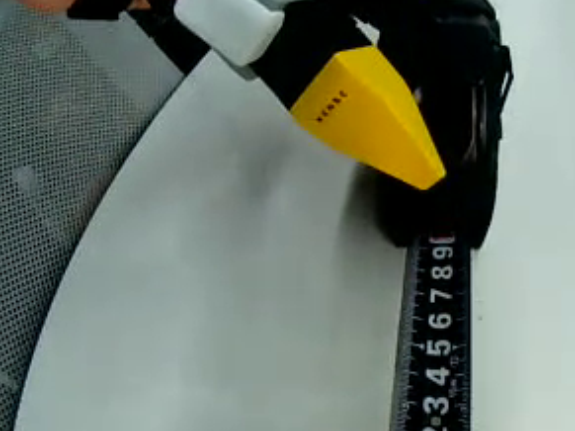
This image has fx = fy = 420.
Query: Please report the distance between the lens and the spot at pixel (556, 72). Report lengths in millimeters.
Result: Close to 219 mm.
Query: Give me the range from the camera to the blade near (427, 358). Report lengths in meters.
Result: It's roughly 0.121 m from the lens.
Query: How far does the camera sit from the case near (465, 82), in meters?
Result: 0.123 m or so.
